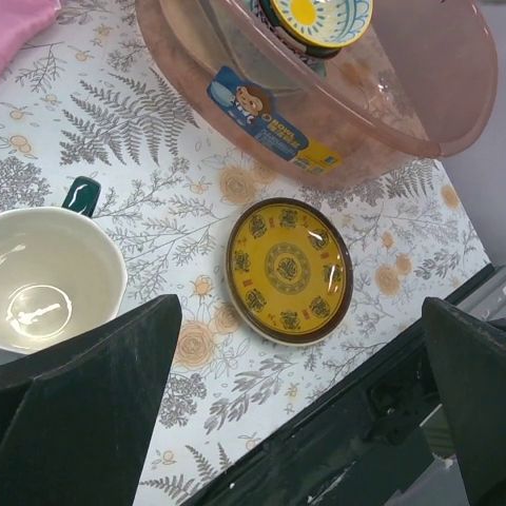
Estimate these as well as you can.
the patterned bowl near (327,23) left or right of hand = right
the yellow dark-rimmed plate near (287,257) from gripper fingertips (m) = 0.288
forward distance from the fingertips along the gripper's pointing direction to the patterned bowl near (327,23) (m) = 0.391
